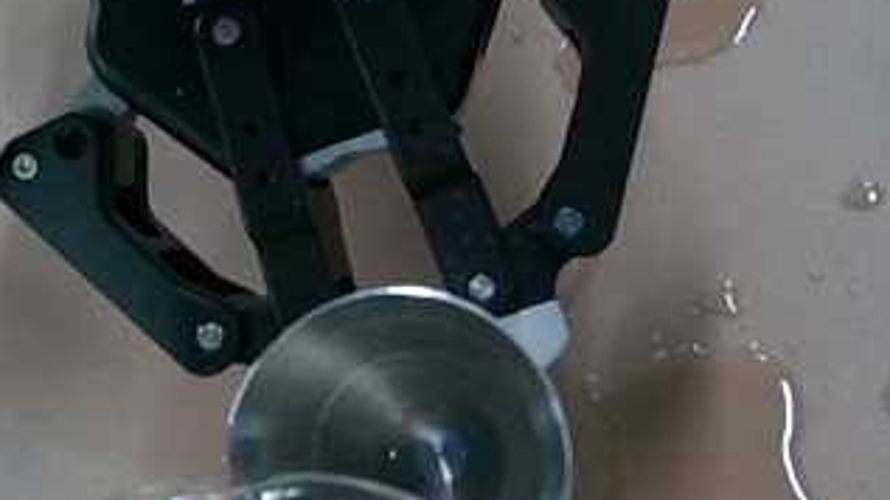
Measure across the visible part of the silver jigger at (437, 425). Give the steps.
True span: about 4.9 cm
Edges: (259, 357), (571, 477)
Span in pixels = sqrt((571 - 259)^2 + (477 - 357)^2) = 334 px
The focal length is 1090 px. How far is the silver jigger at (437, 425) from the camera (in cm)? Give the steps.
Depth = focal length * true span / span in pixels = 1090 * 4.9 / 334 = 16.0 cm
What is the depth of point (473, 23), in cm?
18.9
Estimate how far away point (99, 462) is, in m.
0.36
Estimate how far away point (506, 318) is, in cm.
18.9
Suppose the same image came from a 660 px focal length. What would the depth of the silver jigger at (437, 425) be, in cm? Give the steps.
Depth = focal length * true span / span in pixels = 660 * 4.9 / 334 = 9.7 cm
